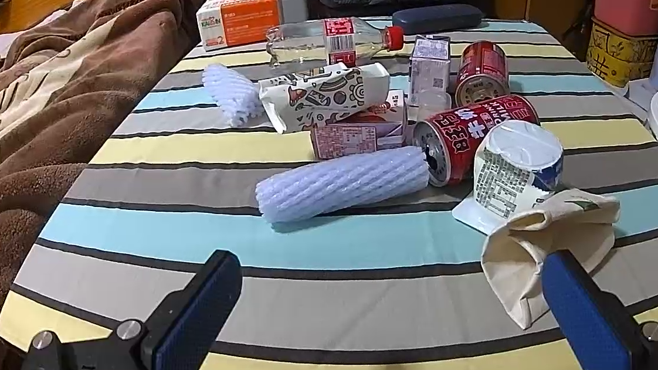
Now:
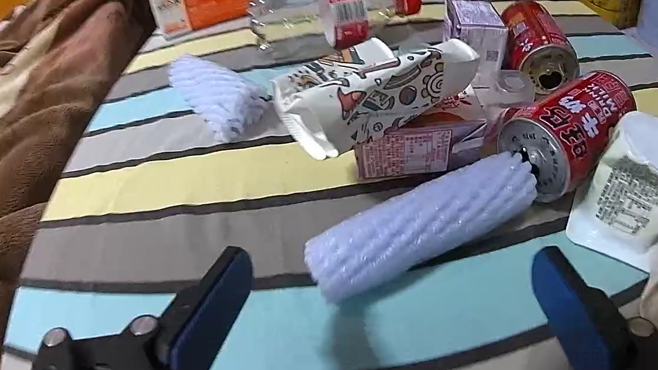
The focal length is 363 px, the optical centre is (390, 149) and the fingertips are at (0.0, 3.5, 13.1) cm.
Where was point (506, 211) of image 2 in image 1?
[399, 184]
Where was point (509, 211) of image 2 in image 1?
[403, 185]
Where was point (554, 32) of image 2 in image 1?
[491, 65]
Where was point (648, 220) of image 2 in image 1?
[515, 205]
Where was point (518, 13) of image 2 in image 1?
[471, 50]
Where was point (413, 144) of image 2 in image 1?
[348, 135]
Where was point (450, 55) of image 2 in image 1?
[367, 72]
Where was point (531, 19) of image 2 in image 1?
[477, 55]
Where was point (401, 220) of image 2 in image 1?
[317, 174]
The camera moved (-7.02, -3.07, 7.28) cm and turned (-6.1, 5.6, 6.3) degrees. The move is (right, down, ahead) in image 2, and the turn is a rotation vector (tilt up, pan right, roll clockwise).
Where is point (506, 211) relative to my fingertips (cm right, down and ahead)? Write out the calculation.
Match in image 1: (399, 184)
Lens distortion: small
Without the rotation = (399, 184) rotated by (6.1, -5.6, -6.3) degrees = (365, 146)
Disparity in x = 365 − 506 = -141 px
Pixels from centre = 365 − 390 = -25 px
Depth = (focal length × move right − pixels from centre × move ahead) ÷ disparity = (363 × (-7.02) − (-25) × 7.28) ÷ (-141) = (-2548.26 − (-182)) ÷ (-141) = -2366.26 ÷ (-141) = 16.8 cm
Right of the camera ≈ 5.6 cm
Down from the camera ≈ 3.0 cm
From the fingertips = (right, down, depth) − fingertips = (5.6, 3.0, 16.8) − (0.0, 3.5, 13.1) = (5.6, -0.5, 3.7) cm
Would closing now pinch that exact spot? no
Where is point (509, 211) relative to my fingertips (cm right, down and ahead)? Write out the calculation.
Match in image 1: (403, 185)
Lens distortion: small
Without the rotation = (403, 185) rotated by (6.1, -5.6, -6.3) degrees = (369, 147)
Disparity in x = 369 − 509 = -140 px
Pixels from centre = 369 − 390 = -21 px
Depth = (focal length × move right − pixels from centre × move ahead) ÷ disparity = (363 × (-7.02) − (-21) × 7.28) ÷ (-140) = (-2548.26 − (-152.88)) ÷ (-140) = -2395.38 ÷ (-140) = 17.1 cm
Right of the camera ≈ 5.9 cm
Down from the camera ≈ 3.1 cm
From the fingertips = (right, down, depth) − fingertips = (5.9, 3.1, 17.1) − (0.0, 3.5, 13.1) = (5.9, -0.4, 4.0) cm
Would closing now pinch that exact spot? no
